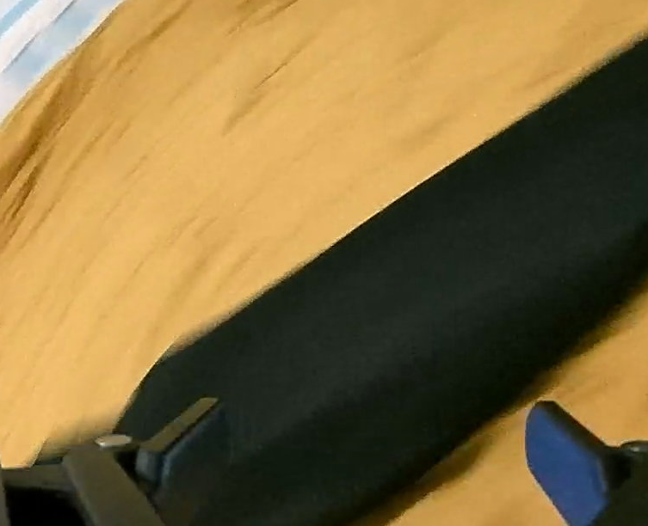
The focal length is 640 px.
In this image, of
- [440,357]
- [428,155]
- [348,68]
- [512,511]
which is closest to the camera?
[512,511]

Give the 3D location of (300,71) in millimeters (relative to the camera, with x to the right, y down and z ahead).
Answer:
(-27, -206, 676)

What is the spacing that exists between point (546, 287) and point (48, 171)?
1.29 meters

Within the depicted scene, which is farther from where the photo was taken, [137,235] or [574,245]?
[137,235]

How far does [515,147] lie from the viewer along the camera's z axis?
0.27m

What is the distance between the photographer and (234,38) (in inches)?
44.36

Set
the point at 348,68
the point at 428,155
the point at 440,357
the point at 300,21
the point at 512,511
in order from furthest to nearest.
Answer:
the point at 300,21, the point at 348,68, the point at 428,155, the point at 440,357, the point at 512,511

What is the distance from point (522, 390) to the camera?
0.21 meters

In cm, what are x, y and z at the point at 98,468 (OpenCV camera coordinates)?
(-3.3, 3.0, 8.6)

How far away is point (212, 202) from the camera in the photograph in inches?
22.36

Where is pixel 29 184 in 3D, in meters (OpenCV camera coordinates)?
(-0.652, -0.170, 1.310)

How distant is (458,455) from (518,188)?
112mm

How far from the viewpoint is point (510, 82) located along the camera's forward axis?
35.7cm

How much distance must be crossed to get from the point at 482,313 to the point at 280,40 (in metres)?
0.72

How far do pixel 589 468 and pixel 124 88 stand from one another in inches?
53.16

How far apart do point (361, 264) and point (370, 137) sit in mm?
173

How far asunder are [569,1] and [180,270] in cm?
35.3

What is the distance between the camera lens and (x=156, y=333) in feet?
1.49

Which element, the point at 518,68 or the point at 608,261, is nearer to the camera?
the point at 608,261

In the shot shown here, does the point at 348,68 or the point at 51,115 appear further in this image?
the point at 51,115

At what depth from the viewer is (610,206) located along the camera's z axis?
0.703ft

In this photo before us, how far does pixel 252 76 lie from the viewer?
81.3 centimetres

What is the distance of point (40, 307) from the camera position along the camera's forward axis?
2.534 feet
